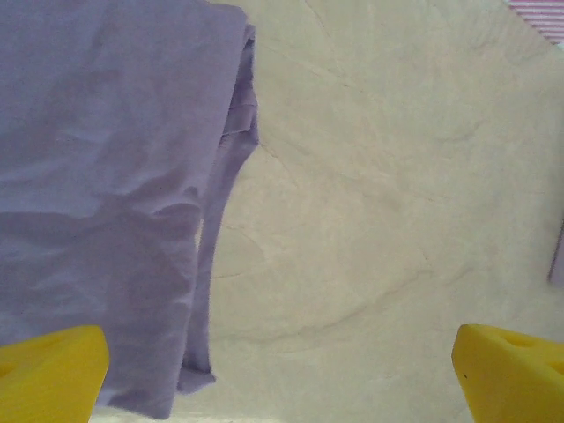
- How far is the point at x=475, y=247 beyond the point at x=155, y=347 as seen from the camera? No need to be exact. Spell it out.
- fourteen centimetres
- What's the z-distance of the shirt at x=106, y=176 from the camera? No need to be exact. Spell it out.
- nineteen centimetres
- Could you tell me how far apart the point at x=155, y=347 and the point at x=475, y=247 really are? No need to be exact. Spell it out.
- thirty-one centimetres
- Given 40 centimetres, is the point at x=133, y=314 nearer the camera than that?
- yep
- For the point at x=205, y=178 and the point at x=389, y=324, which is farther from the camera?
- the point at x=389, y=324
